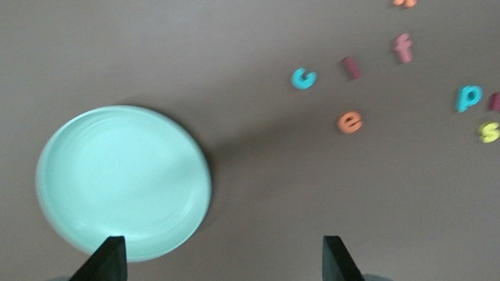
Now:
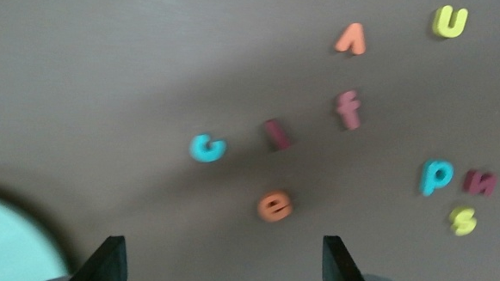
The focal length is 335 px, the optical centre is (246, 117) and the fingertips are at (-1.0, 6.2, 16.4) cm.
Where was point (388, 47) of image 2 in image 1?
[432, 1]
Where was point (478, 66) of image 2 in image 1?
[499, 12]
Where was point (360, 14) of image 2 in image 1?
out of view
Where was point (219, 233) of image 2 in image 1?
[310, 142]
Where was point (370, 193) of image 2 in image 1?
[419, 111]
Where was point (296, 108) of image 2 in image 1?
[366, 48]
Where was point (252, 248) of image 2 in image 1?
[334, 154]
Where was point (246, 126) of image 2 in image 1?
[331, 62]
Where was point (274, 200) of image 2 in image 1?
[349, 117]
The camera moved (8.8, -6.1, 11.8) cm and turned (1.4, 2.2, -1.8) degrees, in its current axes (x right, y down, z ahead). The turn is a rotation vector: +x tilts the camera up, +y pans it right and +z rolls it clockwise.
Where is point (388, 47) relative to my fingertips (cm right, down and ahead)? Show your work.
Match in image 1: (432, 1)
Lens distortion: small, but the point shifts too little to triangulate reliably
Estimated depth: about 28.0 cm
Right of the camera = (x - centre x) * depth / focal length = (388 - 246) * 28.0 / 335 = 11.9 cm
Down from the camera = (y - centre y) * depth / focal length = (47 - 117) * 28.0 / 335 = -5.9 cm
From the fingertips = (right, down, depth) - fingertips = (11.9, -5.9, 28.0) - (-1.0, 6.2, 16.4) = (12.9, -12.1, 11.6) cm
Would closing now pinch that exact spot? no
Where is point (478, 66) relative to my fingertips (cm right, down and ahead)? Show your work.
Match in image 1: (499, 12)
Lens distortion: small
Without the rotation = (499, 12) rotated by (-1.4, -2.2, 1.8) degrees = (481, 31)
Parallax in y = 31 - 66 = -35 px
Pixels from centre = 31 - 117 = -86 px
Depth = (focal length * move down - pixels from centre * move ahead) / parallax = (335 * (-6.1) - (-86) * 11.8) / (-35) = (-2043.5 - (-1014.8)) / (-35) = -1028.7 / (-35) = 29.4 cm
Right of the camera: about 20.6 cm
Down from the camera: about -4.5 cm
From the fingertips = (right, down, depth) - fingertips = (20.6, -4.5, 29.4) - (-1.0, 6.2, 16.4) = (21.6, -10.7, 13.0) cm
Would closing now pinch that exact spot? no
